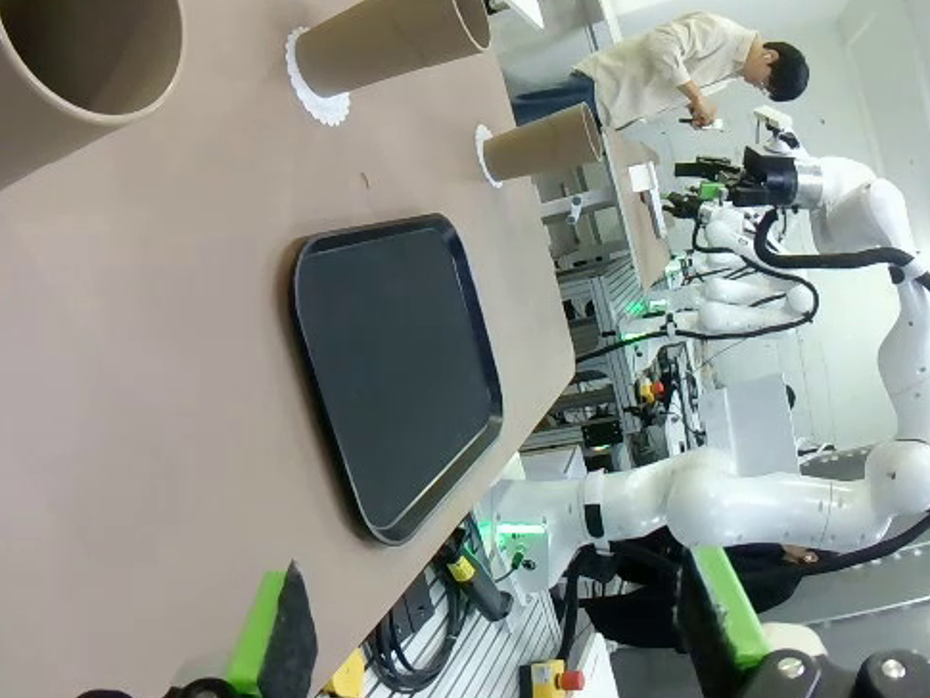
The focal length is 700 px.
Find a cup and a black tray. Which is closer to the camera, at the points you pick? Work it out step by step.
Cup: at (48, 48), depth: about 22.7 cm
Black tray: at (394, 340), depth: about 63.7 cm
Depths: 22.7 < 63.7
Answer: cup
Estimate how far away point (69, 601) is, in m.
0.28
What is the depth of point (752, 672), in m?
0.09
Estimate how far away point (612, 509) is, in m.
1.04
